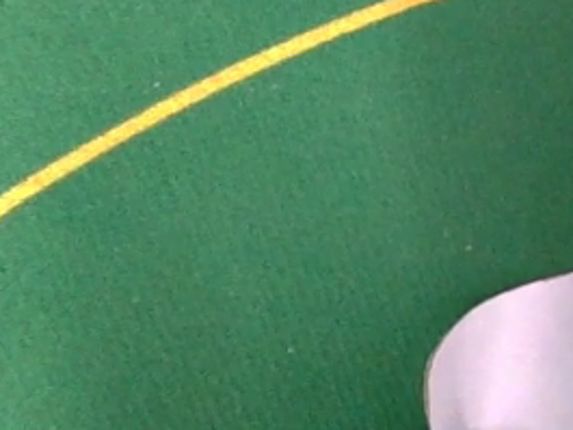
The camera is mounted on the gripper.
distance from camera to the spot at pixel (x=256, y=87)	8.9cm
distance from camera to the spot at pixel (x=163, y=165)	9.0cm
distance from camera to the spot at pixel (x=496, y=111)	9.1cm
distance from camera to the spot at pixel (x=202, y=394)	9.4cm
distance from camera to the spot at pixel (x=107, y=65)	8.7cm
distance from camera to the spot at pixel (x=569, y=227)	9.4cm
